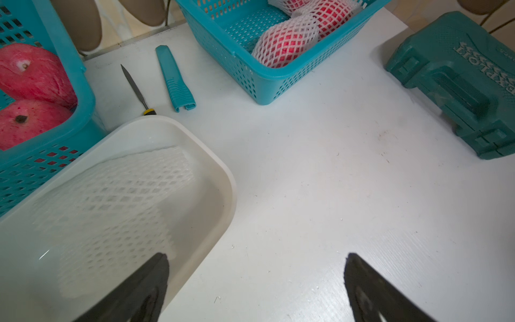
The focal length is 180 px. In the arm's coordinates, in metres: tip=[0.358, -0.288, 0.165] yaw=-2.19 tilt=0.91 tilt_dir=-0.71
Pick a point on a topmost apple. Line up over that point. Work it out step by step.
Topmost apple: at (43, 82)
Going straight down, the gripper lands at: (243, 254)
Offset right in the picture ≈ -0.252 m
Offset up in the picture ≈ 0.179 m
Picture right, in the arm's axes = (cos(yaw), sin(yaw)) = (cos(-2.19), sin(-2.19)) = (-0.580, -0.814)
Picture up, in the arm's axes = (-sin(yaw), cos(yaw)) = (0.814, -0.580)
Move = offset right · picture right + offset up · picture up = -0.252 · (-0.580, -0.814) + 0.179 · (0.814, -0.580) = (0.292, 0.101) m
Target = tip + move = (0.358, -0.288) + (0.292, 0.101) = (0.650, -0.187) m
Distance to move = √(0.292² + 0.101²) = 0.309 m
Already lined up (within 0.02 m)? 0.309 ≥ 0.02, so no
